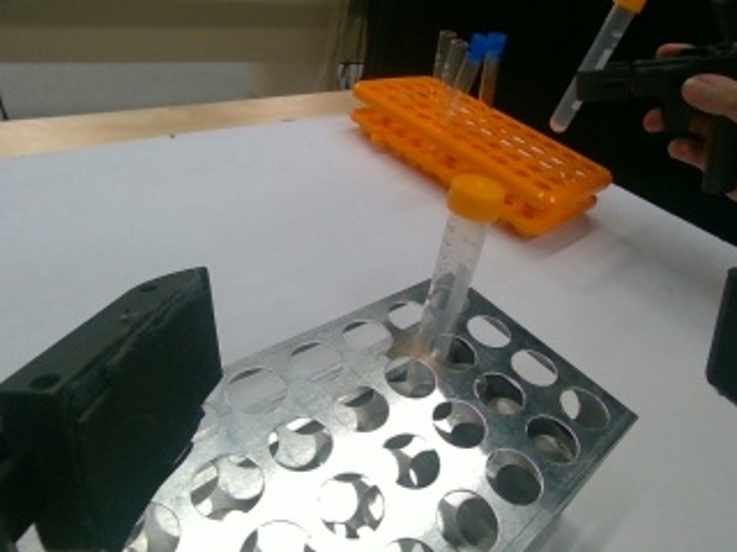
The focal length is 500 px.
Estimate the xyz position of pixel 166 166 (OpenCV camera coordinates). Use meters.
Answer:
(-0.155, -0.085, 0.400)

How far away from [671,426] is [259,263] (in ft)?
0.89

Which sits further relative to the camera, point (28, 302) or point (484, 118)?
point (484, 118)

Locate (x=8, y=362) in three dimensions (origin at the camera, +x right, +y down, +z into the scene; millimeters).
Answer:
(-164, 40, 241)

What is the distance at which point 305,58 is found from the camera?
1833 millimetres

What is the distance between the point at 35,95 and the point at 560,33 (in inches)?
54.54

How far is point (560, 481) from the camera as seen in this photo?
0.15 m

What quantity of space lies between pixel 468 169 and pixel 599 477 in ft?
0.89

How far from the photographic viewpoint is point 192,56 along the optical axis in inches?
63.31

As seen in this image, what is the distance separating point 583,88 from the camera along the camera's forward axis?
38.5cm

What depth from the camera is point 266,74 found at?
179.3 cm

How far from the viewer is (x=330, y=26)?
5.894 feet

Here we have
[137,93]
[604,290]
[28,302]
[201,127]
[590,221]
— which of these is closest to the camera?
[28,302]

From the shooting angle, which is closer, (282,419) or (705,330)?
(282,419)

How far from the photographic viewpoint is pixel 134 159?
399 millimetres

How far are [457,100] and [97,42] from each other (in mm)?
1379

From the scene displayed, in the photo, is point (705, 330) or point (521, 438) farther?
point (705, 330)

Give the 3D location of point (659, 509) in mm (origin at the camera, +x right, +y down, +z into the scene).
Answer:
(145, 117, 236)

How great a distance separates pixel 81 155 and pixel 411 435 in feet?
1.16

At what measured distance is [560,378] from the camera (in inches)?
7.51

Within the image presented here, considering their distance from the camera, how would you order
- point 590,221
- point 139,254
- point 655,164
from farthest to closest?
point 655,164, point 590,221, point 139,254

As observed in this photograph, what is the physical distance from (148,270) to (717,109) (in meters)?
0.39

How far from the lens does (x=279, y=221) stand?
0.37 m
